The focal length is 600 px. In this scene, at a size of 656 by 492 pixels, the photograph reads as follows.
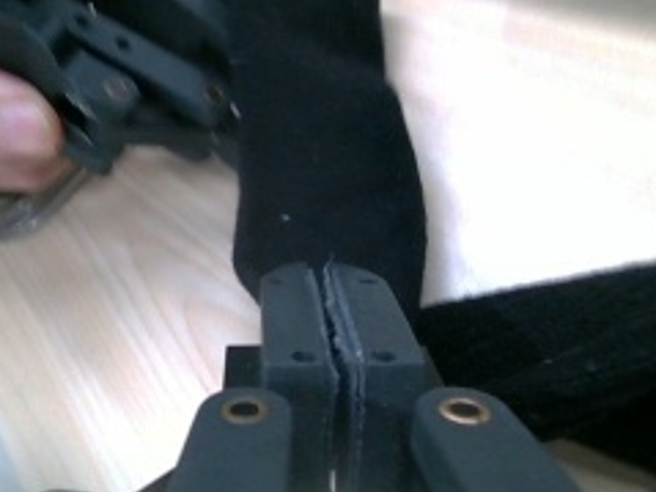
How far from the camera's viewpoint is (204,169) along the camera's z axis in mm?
201

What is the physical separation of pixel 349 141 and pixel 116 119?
55mm

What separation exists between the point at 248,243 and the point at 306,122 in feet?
0.107

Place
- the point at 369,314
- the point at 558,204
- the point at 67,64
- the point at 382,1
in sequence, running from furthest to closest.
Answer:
the point at 382,1, the point at 558,204, the point at 67,64, the point at 369,314

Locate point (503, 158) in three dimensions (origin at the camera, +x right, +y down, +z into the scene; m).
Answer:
(0.044, -0.022, 0.160)

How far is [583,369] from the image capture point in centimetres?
9.4

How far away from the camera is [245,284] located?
0.145 meters

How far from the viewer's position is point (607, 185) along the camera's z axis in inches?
5.70

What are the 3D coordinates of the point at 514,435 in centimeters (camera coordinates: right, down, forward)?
(2.0, 2.1, 6.7)

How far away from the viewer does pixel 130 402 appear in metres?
0.162

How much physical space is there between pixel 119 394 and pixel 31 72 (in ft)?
0.295

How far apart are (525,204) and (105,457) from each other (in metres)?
0.128

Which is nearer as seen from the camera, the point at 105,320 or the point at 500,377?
the point at 500,377

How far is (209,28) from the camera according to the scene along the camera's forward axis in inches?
6.37

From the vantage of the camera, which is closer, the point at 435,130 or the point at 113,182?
the point at 435,130

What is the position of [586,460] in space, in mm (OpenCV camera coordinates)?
(40, 34, 96)

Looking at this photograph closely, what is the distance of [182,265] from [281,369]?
11.5 centimetres

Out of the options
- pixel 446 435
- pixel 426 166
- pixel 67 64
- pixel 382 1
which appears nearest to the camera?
pixel 446 435

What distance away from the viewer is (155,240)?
0.192 meters

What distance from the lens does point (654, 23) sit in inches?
6.46

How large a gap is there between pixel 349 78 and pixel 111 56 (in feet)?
0.205

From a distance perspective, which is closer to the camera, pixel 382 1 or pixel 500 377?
pixel 500 377

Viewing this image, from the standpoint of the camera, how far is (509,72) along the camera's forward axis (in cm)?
17.4
